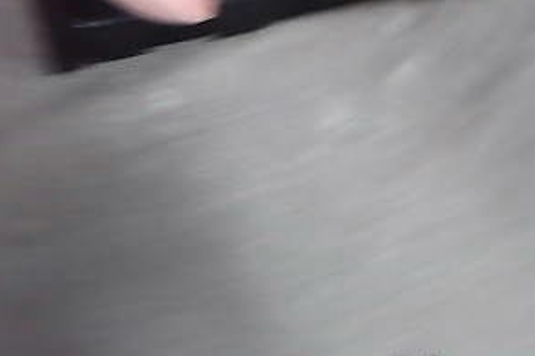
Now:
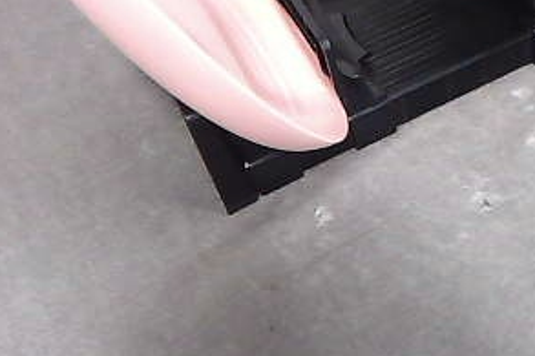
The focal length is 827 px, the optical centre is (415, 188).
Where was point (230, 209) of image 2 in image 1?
[55, 69]
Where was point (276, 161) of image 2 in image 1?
[120, 28]
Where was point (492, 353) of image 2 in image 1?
[320, 277]
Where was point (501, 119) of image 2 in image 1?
[370, 44]
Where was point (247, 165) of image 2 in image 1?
[87, 24]
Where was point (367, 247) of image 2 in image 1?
[207, 144]
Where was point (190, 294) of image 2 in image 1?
out of view
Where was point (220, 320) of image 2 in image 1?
[22, 189]
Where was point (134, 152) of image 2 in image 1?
out of view
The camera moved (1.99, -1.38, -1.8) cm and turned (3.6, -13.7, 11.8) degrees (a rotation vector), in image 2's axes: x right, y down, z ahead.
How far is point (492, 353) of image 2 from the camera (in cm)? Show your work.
Same point in image 1: (320, 277)
Lens distortion: small
Without the rotation = (320, 277) rotated by (-3.6, 13.7, -11.8) degrees = (543, 328)
Parallax in x = 543 - 492 = 51 px
Pixels from centre = 543 - 415 = 128 px
Depth = (focal length * move right - pixels from centre * move ahead) / parallax = (827 * 1.99 - 128 * (-1.8)) / 51 = (1645.73 - (-230.4)) / 51 = 1876.13 / 51 = 36.8 cm
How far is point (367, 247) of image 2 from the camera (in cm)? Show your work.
Same point in image 1: (207, 144)
Lens distortion: small
Without the rotation = (207, 144) rotated by (-3.6, 13.7, -11.8) degrees = (409, 219)
Parallax in x = 409 - 367 = 42 px
Pixels from centre = 409 - 415 = -6 px
Depth = (focal length * move right - pixels from centre * move ahead) / parallax = (827 * 1.99 - (-6) * (-1.8)) / 42 = (1645.73 - 10.8) / 42 = 1634.93 / 42 = 38.9 cm
